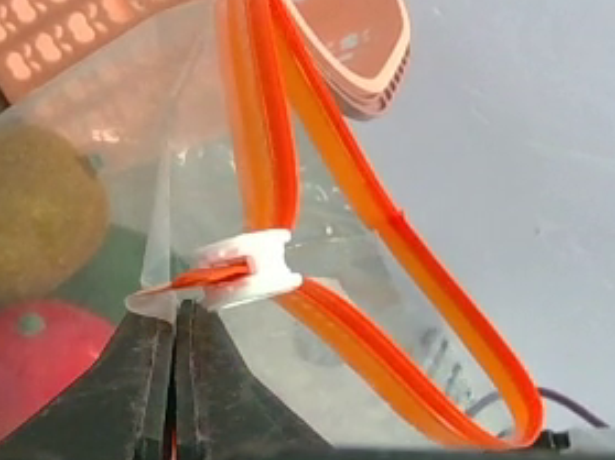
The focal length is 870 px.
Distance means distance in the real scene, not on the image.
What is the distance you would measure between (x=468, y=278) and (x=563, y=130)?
176 mm

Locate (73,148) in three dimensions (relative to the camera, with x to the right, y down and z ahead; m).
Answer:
(-0.055, -0.019, 0.198)

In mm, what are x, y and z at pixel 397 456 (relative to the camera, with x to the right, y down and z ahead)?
(4, 9, 36)

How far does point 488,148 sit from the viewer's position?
2.887 ft

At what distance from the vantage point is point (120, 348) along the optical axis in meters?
0.113

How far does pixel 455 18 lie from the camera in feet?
2.806

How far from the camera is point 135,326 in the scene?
125 millimetres

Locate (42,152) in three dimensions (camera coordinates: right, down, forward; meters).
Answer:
(-0.064, -0.019, 0.203)

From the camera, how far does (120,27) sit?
1.271ft

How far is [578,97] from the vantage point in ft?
2.767

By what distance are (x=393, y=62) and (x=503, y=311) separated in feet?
1.731

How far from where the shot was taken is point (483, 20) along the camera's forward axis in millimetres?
849

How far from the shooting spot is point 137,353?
0.112 m

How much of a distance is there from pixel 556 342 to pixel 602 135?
0.701 ft

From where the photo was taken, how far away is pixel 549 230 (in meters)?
0.886
